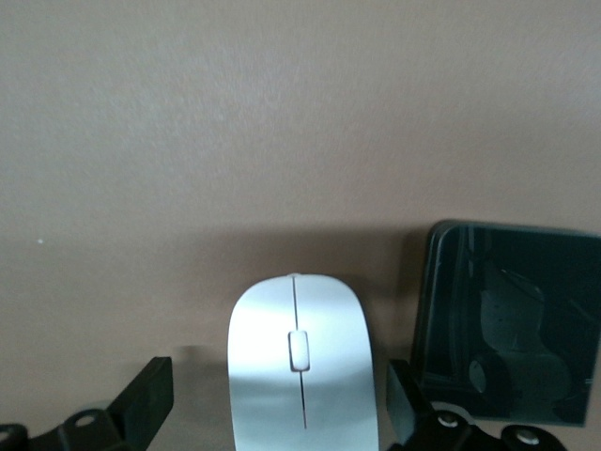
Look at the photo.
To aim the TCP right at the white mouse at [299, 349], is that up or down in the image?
up
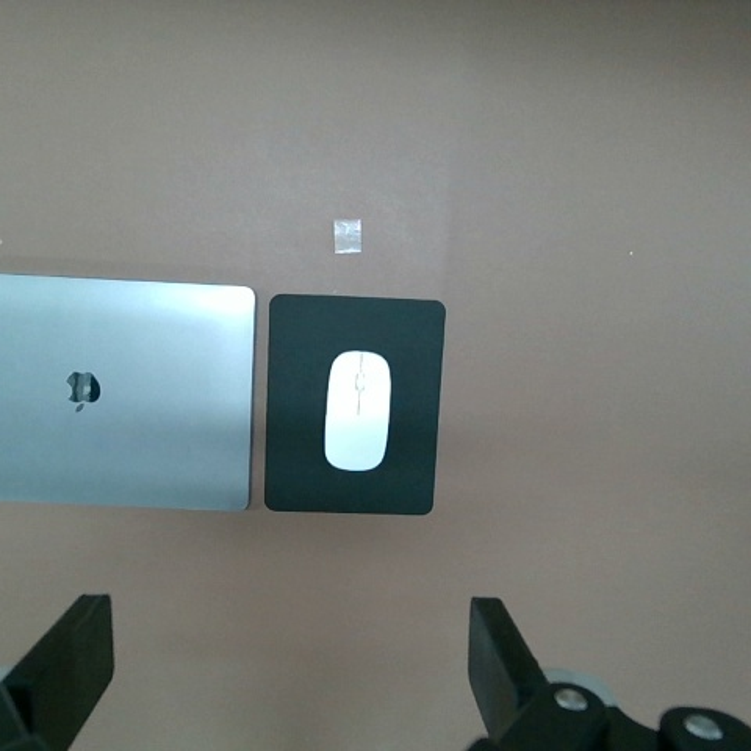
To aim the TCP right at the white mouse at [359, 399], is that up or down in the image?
up
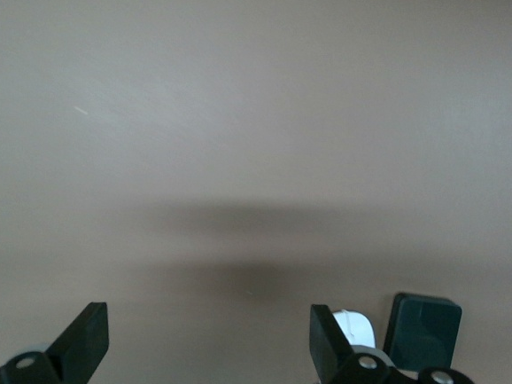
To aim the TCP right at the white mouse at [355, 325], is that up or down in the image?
down
